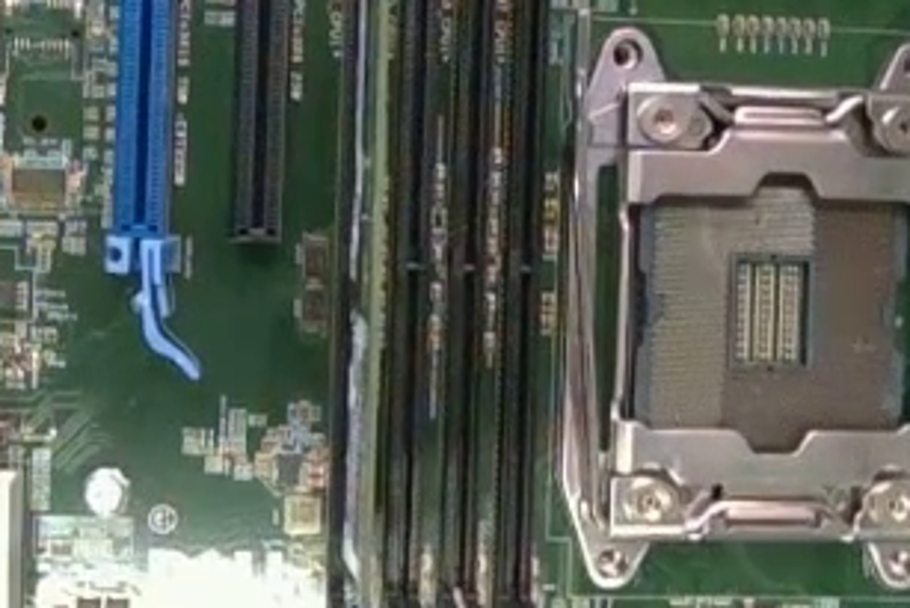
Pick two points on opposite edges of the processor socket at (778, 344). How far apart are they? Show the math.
Physical size ≈ 8.3 cm
Edge pixels: (777, 537), (781, 89)
Apparent size = √((781 − 777)² + (537 − 89)²) = 448 px
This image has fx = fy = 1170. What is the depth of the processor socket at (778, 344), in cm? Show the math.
Depth = focal length × physical size / apparent size = 1170 × 8.3 / 448 = 21.7 cm
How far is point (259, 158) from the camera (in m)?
0.213
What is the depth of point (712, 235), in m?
0.217
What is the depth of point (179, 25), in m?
0.214
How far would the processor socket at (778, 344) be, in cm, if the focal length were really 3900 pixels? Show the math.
Depth = focal length × physical size / apparent size = 3900 × 8.3 / 448 = 72.3 cm
